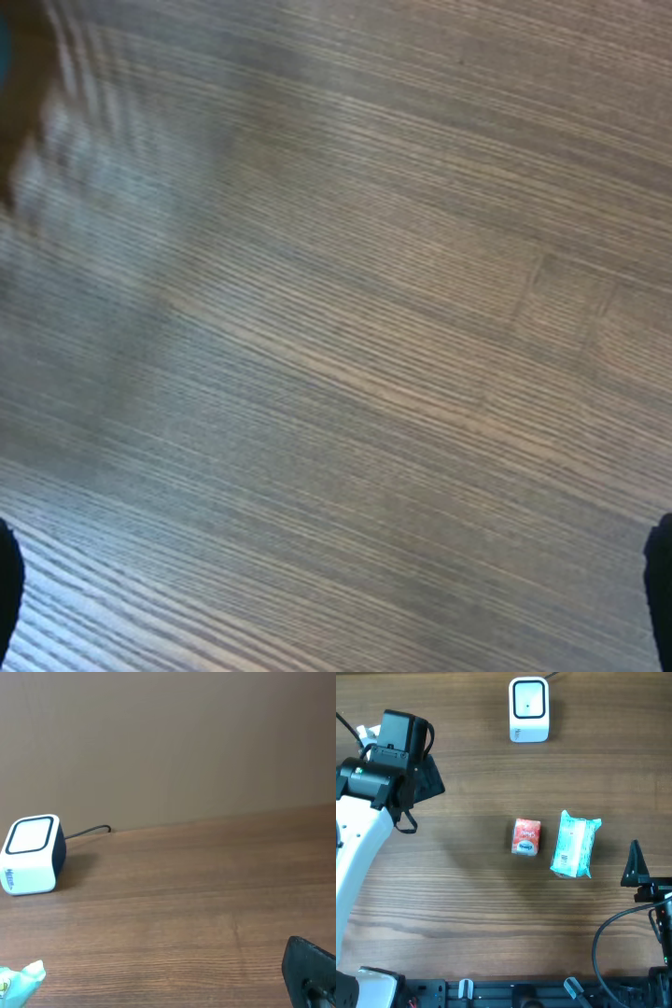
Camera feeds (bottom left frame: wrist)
How should I move, left or right, to get my gripper in line with the white scanner near (33, 855)? Format: JSON Answer: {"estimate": "left"}
what is distance of the white scanner near (33, 855) to the camera
In millimeters, please. Format: JSON Answer: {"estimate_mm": 460}
